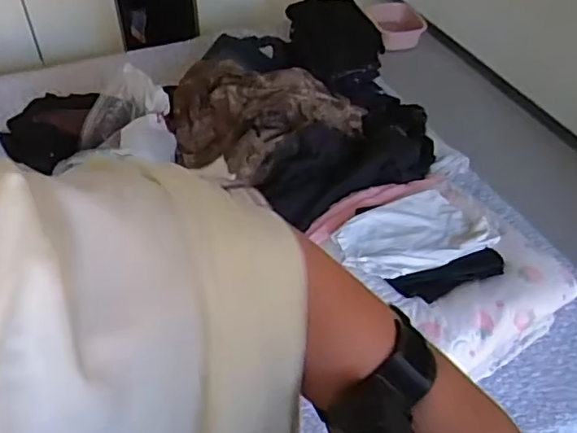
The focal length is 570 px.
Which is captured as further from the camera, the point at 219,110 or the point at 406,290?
the point at 219,110

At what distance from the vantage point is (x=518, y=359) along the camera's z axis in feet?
4.198

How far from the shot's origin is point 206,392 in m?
0.279

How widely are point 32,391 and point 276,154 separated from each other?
1.338 m

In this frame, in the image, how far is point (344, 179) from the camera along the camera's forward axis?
1456mm

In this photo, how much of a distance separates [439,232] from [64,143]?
984 mm

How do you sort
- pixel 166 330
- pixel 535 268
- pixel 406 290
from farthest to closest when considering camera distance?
pixel 535 268, pixel 406 290, pixel 166 330

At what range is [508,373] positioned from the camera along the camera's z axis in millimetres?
1226

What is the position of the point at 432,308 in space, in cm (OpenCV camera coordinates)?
(29.4, 18.9, 116.7)

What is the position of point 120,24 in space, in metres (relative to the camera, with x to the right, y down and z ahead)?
(-0.723, -0.827, 2.463)

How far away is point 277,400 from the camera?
1.024ft

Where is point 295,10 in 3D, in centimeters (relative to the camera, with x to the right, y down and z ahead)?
(2.6, -73.4, 203.1)

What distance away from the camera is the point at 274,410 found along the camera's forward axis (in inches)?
12.34

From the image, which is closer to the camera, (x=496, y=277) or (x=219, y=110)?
(x=496, y=277)

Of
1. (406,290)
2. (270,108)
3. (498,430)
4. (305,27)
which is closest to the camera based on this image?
(498,430)

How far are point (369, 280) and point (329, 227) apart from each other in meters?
0.173

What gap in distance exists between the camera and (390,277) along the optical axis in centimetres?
121.0

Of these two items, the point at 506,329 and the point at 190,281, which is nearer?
the point at 190,281

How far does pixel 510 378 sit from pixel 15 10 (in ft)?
7.330

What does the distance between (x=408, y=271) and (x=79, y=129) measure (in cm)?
91.8

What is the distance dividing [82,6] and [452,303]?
1993mm

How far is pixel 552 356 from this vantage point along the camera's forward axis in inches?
51.54

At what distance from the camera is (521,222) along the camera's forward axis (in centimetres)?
149.9
